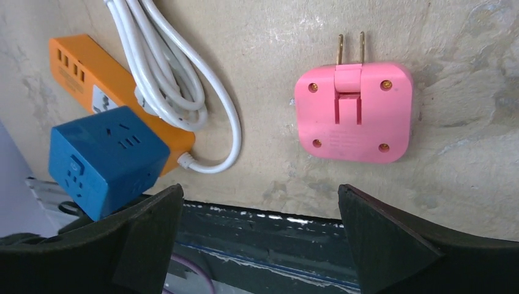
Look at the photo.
If this photo were printed on thin paper, held up to a light and viewed from the back, on which side would the pink plug be: right or left? -> left
If the gripper moved a little to the right in this view, would it get closer to the pink plug? -> yes
Would the blue adapter cube located at (109, 155) have a bigger row number than the pink plug in an image array where row 0 is the top? -> yes
